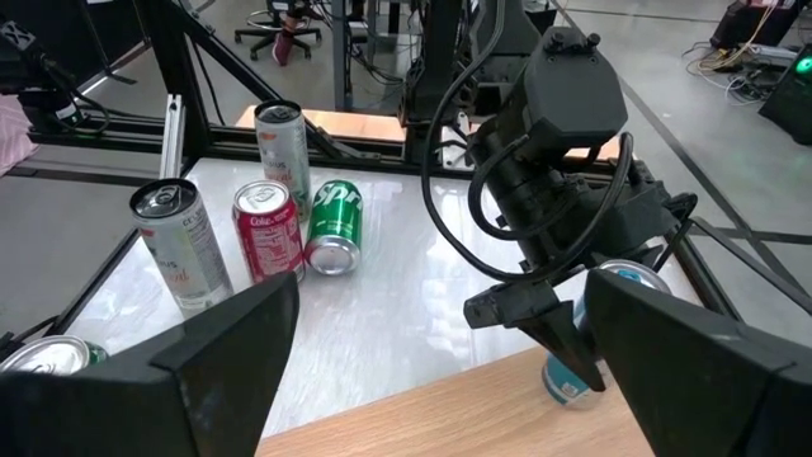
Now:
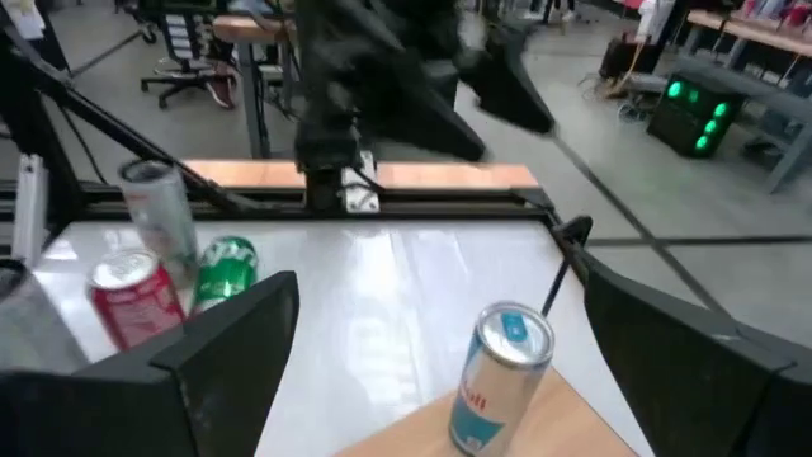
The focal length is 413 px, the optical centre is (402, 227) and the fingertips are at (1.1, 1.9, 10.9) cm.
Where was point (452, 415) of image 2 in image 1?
[546, 364]
